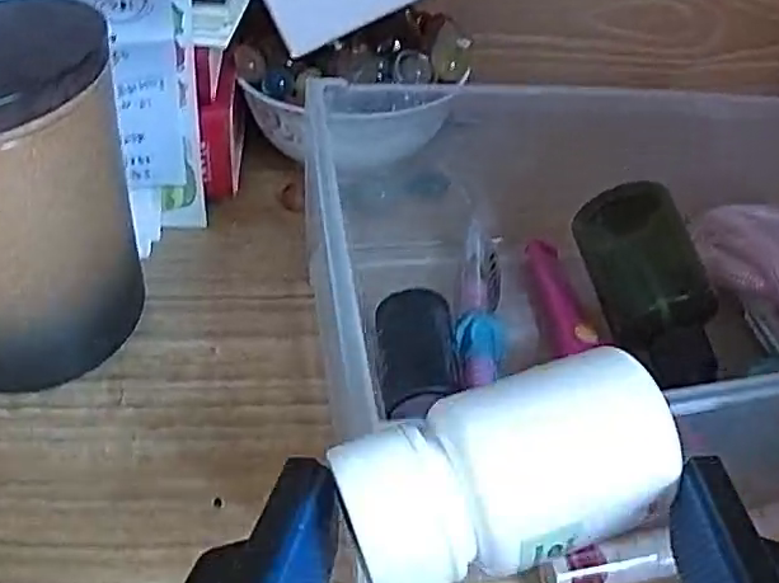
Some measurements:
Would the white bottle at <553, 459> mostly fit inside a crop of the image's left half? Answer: no
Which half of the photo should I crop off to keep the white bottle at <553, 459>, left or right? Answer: left
